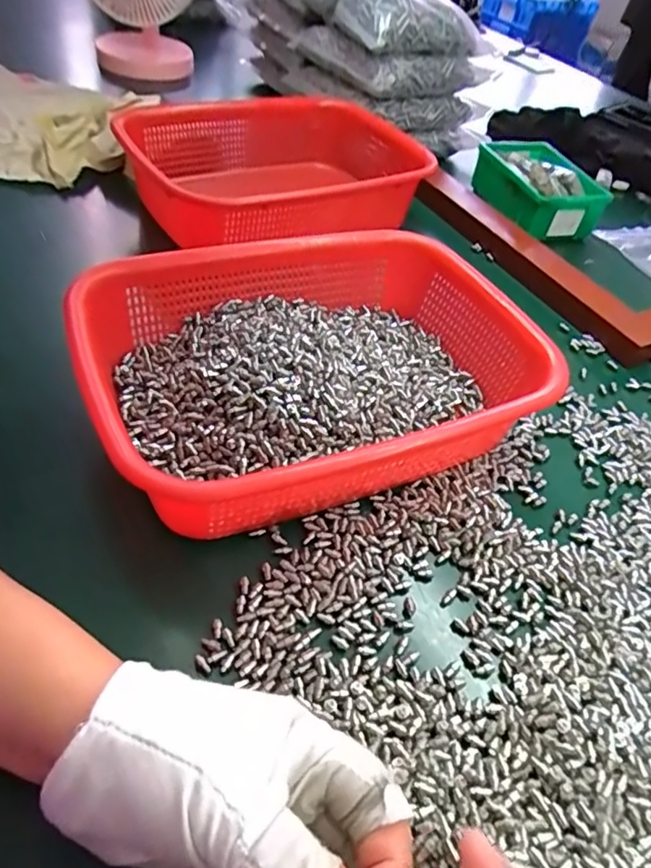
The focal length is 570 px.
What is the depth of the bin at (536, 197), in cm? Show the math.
Edge pixels: (479, 144), (593, 228)
Actual span: about 16.8 cm
Apparent span = sqrt((593 - 479)^2 + (228 - 144)^2) = 142 px
Distance from the camera = focal length * actual span / apparent span = 570 * 16.8 / 142 = 67.4 cm
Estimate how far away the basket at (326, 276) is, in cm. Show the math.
Edge pixels: (101, 446), (538, 326)
Actual span: about 30.5 cm
Apparent span = sqrt((538 - 101)^2 + (446 - 326)^2) = 453 px
Distance from the camera = focal length * actual span / apparent span = 570 * 30.5 / 453 = 38.4 cm
